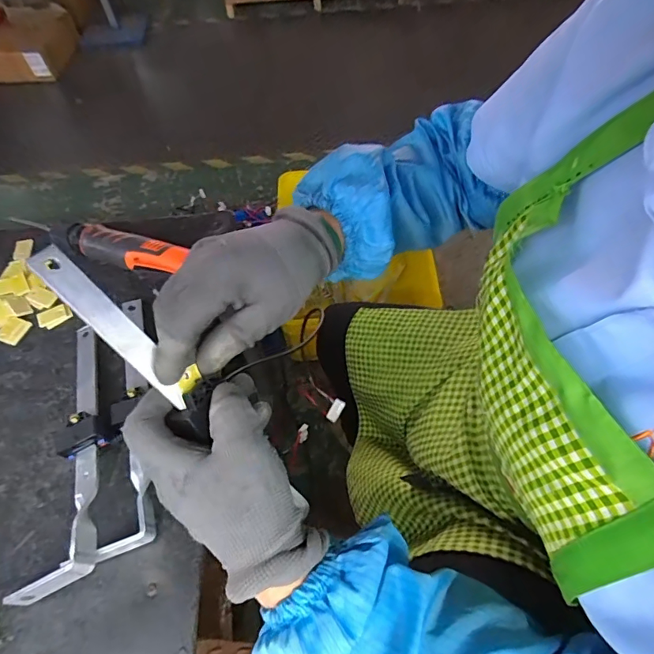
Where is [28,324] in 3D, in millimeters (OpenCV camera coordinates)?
(-327, -3, 495)

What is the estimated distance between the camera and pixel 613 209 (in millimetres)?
242

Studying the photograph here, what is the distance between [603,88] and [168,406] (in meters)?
0.31

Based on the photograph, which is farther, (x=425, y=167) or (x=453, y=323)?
(x=453, y=323)

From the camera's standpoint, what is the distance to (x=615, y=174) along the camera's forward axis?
242mm

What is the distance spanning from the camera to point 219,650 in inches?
25.54

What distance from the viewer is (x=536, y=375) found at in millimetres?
249

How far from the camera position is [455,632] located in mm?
255

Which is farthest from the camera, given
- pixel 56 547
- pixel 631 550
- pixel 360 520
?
pixel 360 520

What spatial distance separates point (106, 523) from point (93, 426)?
3.20 inches

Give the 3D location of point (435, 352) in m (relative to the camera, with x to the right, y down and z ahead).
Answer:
(0.150, 0.035, 0.625)

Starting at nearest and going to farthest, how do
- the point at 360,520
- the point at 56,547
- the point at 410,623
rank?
the point at 410,623
the point at 56,547
the point at 360,520

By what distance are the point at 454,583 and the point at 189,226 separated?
47.7cm

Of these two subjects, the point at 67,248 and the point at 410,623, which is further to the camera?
the point at 67,248

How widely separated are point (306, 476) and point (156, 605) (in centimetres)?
78.4

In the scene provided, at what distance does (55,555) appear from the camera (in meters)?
0.37

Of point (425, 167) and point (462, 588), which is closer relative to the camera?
point (462, 588)

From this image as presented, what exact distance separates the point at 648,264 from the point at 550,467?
118 mm

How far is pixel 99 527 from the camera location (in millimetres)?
376

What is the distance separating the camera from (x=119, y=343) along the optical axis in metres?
0.29

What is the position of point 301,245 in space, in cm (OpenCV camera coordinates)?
(-1.8, -5.6, 31.1)

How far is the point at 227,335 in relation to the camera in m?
0.30

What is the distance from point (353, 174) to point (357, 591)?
275 millimetres
